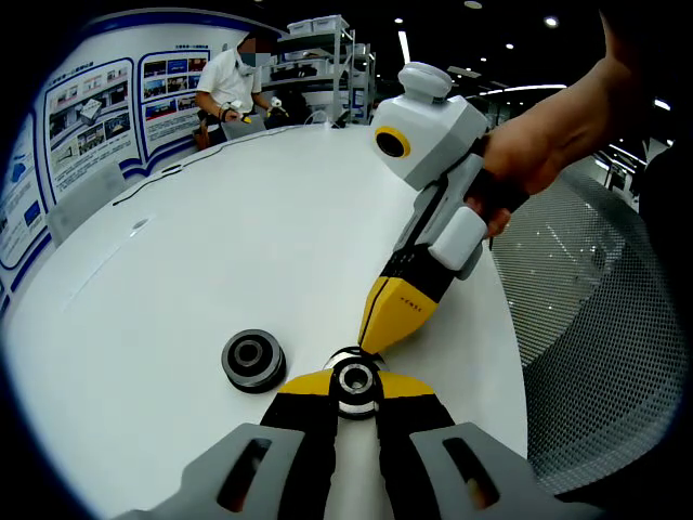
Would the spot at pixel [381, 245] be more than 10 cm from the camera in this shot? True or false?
True.
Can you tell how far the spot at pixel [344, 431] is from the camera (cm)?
11.1 cm.
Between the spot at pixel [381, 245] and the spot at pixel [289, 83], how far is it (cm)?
256.0 cm.
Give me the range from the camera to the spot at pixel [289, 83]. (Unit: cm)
181.2 cm.
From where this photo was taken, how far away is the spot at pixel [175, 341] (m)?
0.145 m.
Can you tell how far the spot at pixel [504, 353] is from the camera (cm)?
14.8 cm.
